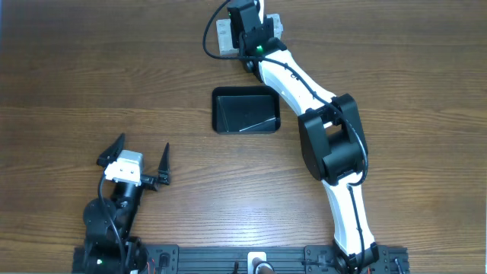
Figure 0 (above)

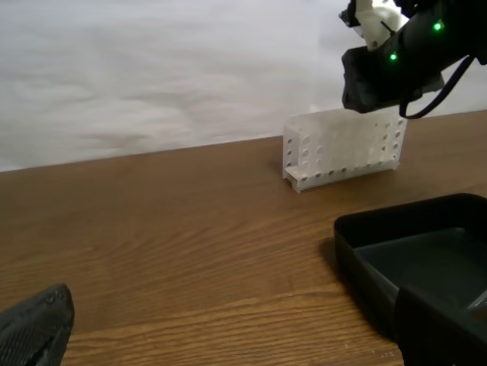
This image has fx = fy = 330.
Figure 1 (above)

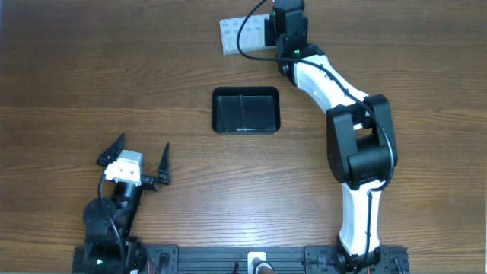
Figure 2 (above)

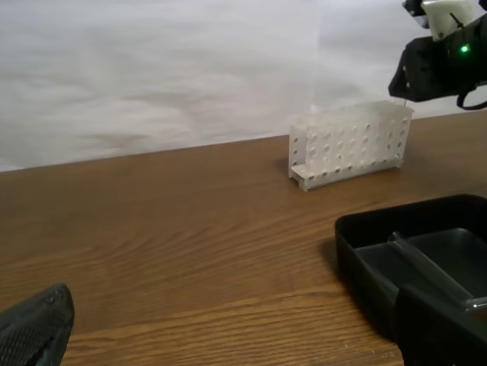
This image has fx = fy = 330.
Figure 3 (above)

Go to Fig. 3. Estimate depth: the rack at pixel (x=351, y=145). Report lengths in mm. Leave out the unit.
479
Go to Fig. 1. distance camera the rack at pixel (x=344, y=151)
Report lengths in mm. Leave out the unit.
481
